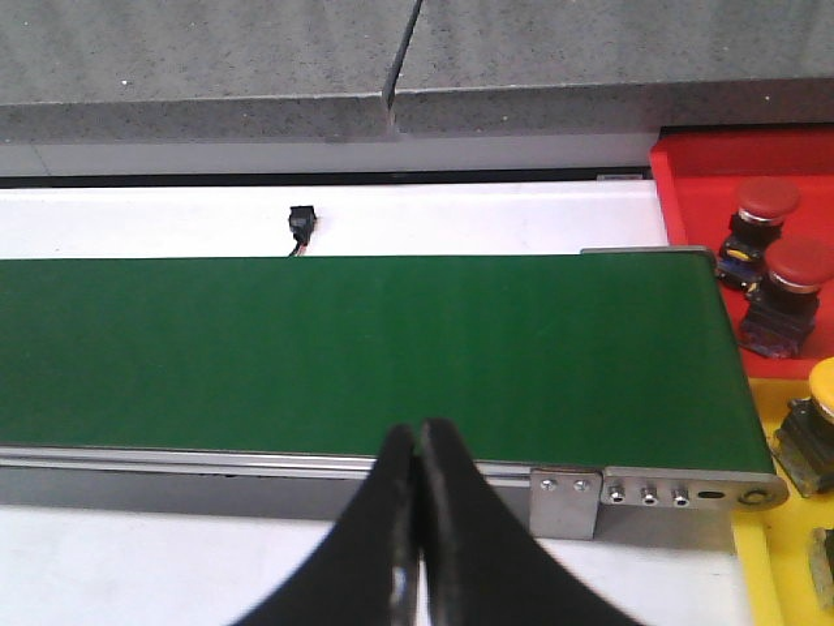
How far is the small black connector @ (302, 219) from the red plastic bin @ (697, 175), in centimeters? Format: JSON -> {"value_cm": 33.6}
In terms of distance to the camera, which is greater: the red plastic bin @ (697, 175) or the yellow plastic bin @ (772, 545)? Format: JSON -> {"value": "red plastic bin"}
